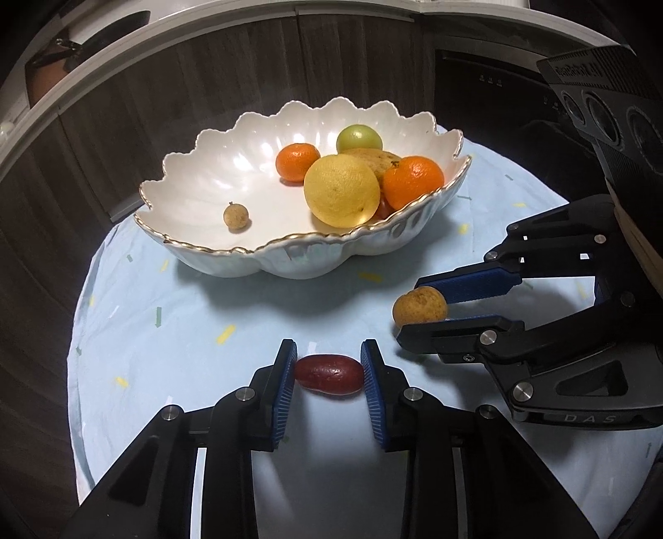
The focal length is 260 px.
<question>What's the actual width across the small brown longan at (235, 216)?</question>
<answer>Around 2.2cm across.</answer>
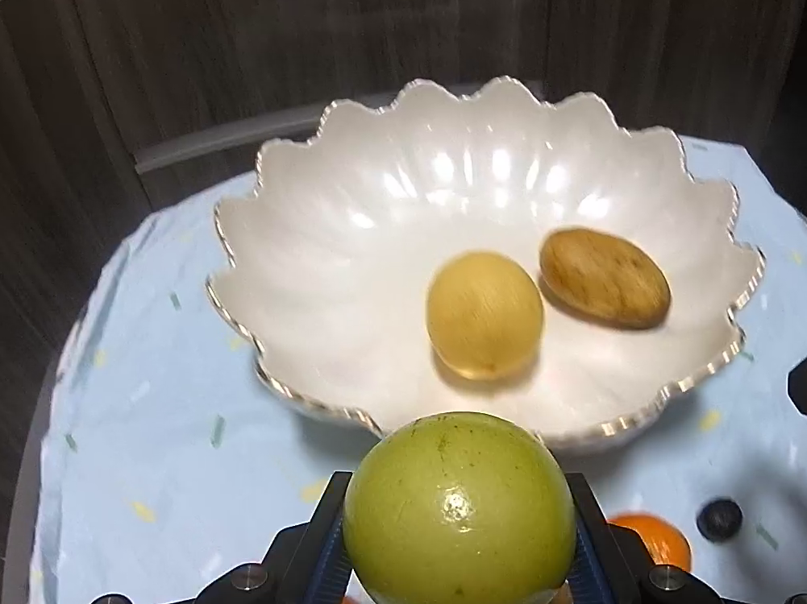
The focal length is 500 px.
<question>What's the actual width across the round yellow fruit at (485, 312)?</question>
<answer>Around 5.2cm across.</answer>
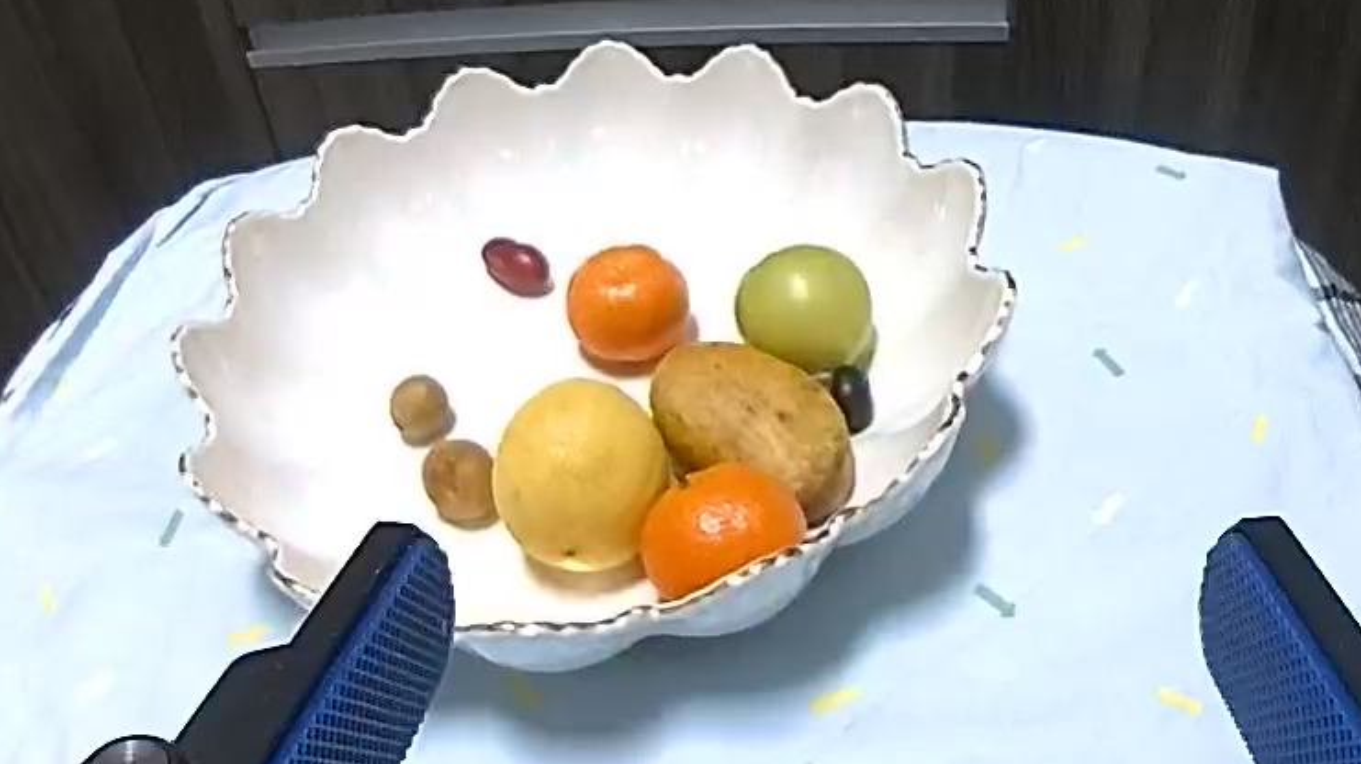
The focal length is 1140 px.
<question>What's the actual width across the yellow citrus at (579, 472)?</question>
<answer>Around 4.9cm across.</answer>
